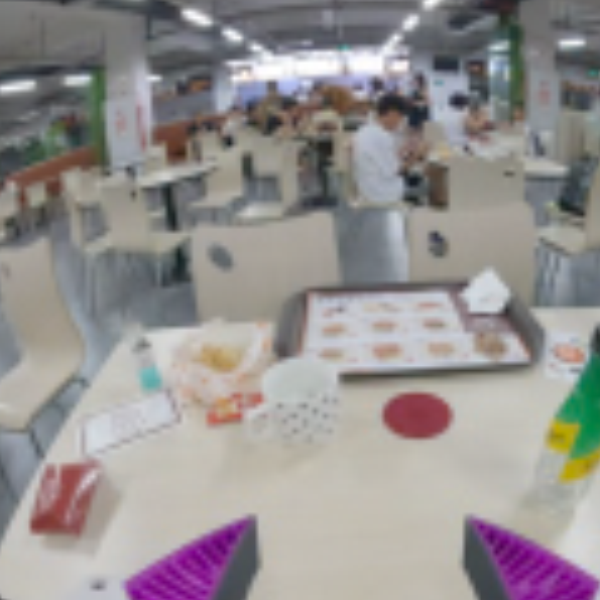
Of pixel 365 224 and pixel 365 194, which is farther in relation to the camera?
pixel 365 224

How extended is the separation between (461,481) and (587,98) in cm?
761.0

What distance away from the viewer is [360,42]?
664.4cm

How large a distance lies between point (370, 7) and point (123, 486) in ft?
23.318

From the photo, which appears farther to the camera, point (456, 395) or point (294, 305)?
point (294, 305)

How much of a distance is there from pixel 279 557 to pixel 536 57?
668.5cm

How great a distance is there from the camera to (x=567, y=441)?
32.3 cm

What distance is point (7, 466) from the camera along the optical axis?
5.065 feet

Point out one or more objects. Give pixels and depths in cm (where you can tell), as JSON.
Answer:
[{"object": "tray", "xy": [405, 325], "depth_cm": 73.4}, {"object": "white cup", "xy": [305, 400]}, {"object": "person", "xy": [375, 163], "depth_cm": 248.9}, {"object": "flat red disc", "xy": [415, 415], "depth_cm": 53.8}, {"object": "pale table", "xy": [355, 506], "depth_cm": 42.3}]

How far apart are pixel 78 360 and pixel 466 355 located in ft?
4.214

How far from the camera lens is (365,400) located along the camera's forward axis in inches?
22.78

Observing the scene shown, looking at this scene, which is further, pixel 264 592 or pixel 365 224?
pixel 365 224

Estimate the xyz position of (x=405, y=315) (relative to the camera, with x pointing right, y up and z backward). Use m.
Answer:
(0.187, -0.025, -0.768)

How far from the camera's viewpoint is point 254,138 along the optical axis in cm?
402.6

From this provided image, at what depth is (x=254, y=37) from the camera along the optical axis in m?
6.592

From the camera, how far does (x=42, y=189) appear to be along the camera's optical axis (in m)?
5.729

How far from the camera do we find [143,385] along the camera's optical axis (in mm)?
645

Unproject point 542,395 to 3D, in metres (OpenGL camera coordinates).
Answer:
(0.334, -0.127, -0.535)
